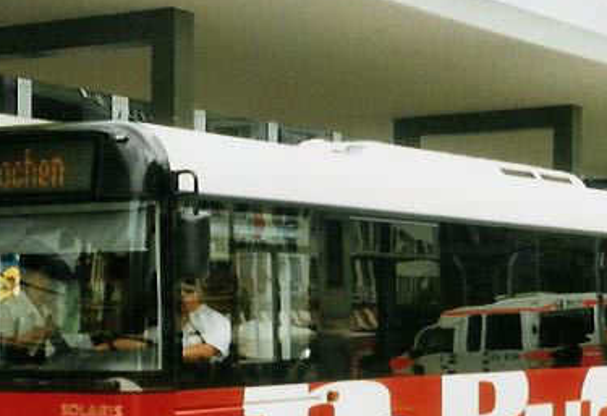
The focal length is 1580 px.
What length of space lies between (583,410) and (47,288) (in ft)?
19.1

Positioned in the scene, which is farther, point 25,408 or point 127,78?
point 127,78

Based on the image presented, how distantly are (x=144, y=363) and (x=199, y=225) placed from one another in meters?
0.87

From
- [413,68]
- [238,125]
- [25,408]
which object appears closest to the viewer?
[25,408]

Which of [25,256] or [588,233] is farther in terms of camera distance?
[588,233]

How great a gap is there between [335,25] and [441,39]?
1.48 m

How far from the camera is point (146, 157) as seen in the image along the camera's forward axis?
31.1 ft

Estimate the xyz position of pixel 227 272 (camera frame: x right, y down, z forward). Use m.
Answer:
(-0.47, 0.40, 9.84)

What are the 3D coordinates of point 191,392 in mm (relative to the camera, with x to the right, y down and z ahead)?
(-668, 1107, 9496)

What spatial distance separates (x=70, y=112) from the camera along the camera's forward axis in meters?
43.9

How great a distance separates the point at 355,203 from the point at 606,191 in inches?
181

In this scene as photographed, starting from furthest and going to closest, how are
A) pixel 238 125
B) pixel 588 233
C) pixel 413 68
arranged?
pixel 238 125
pixel 413 68
pixel 588 233

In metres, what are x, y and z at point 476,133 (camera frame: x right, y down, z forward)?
(2.74, -1.18, 24.88)

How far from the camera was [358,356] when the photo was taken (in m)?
10.9

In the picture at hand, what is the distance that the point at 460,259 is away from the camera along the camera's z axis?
12.1 meters

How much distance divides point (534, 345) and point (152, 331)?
4.63 meters

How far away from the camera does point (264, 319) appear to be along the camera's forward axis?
10128mm

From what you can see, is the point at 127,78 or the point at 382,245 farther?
the point at 127,78

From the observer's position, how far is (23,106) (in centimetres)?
4110

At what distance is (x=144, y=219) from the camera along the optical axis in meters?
9.48

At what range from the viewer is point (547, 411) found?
515 inches

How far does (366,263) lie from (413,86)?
35.5 feet

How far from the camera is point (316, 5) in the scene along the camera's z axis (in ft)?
53.7
